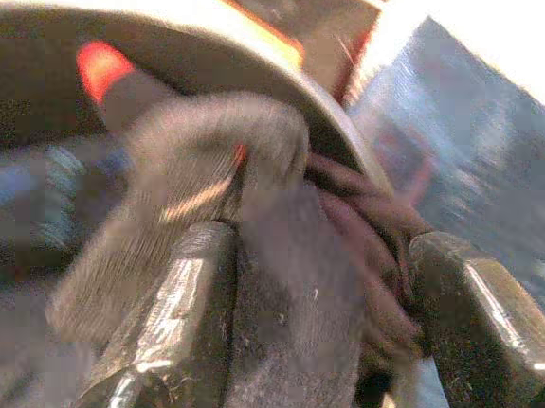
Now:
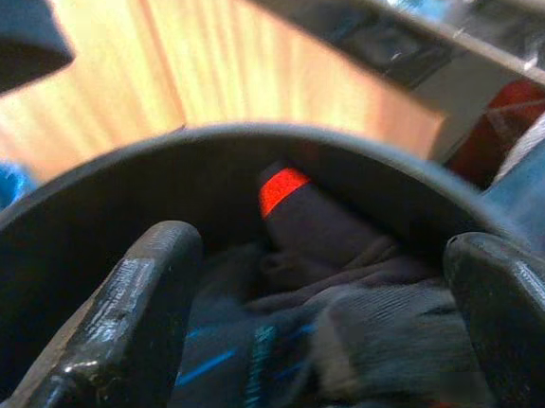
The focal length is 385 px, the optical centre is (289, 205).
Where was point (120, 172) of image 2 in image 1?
out of view
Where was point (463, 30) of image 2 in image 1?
out of view
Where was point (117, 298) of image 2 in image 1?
on the gripper
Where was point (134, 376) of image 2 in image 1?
on the gripper
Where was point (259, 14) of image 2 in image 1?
out of view
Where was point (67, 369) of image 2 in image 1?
on the gripper
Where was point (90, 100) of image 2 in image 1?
out of view
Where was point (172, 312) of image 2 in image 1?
on the gripper
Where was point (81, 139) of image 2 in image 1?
out of view
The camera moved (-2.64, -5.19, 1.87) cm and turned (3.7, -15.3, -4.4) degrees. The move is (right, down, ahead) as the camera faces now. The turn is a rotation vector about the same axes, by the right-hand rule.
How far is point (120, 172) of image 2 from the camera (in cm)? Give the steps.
Match in image 1: out of view, so can't triangulate
Depth by eye ≈ 21.7 cm
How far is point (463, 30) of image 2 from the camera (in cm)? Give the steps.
Match in image 1: out of view, so can't triangulate
Depth by eye ≈ 39.2 cm
